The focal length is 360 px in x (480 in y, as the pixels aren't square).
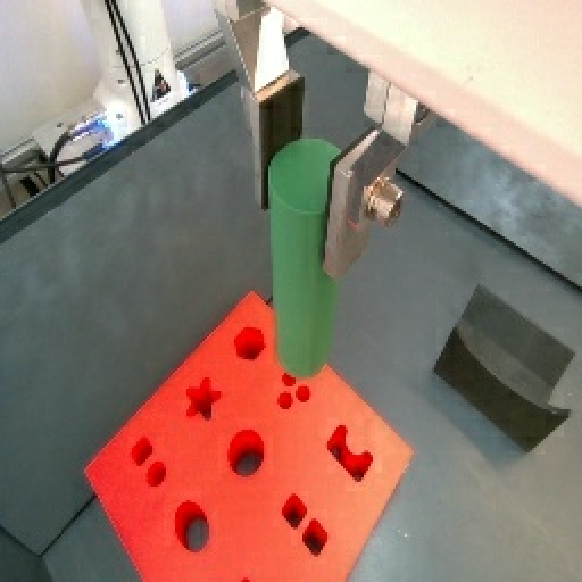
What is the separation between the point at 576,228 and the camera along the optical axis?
0.50 meters

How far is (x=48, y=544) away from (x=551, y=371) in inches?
22.66

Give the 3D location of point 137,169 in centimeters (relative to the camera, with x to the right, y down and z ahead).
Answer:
(-16.5, -10.5, 39.9)

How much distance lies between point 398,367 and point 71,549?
0.39m

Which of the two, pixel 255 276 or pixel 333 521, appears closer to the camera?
pixel 333 521

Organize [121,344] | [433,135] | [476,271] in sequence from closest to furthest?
1. [121,344]
2. [476,271]
3. [433,135]

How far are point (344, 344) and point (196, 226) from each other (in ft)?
0.72

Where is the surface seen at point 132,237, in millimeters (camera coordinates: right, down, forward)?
(-169, -47, 396)

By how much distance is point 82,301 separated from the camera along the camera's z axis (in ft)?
1.21

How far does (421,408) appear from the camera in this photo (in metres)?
0.42

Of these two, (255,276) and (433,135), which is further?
(433,135)

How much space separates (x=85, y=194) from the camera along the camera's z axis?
1.217 feet

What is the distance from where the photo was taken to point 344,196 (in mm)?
112

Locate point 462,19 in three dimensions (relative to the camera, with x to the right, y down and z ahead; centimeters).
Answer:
(3.2, -3.7, 6.4)

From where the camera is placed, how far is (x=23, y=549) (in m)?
0.34

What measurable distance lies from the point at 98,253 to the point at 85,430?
140mm

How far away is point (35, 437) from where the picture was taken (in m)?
0.34

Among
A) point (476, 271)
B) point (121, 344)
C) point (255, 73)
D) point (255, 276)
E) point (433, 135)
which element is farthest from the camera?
point (433, 135)

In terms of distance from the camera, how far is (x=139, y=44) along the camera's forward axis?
49.4 cm

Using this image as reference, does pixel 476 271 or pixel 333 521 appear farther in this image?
pixel 476 271

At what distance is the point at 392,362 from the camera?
1.487 ft

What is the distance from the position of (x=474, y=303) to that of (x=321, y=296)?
1.270 feet

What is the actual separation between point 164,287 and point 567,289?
0.55m
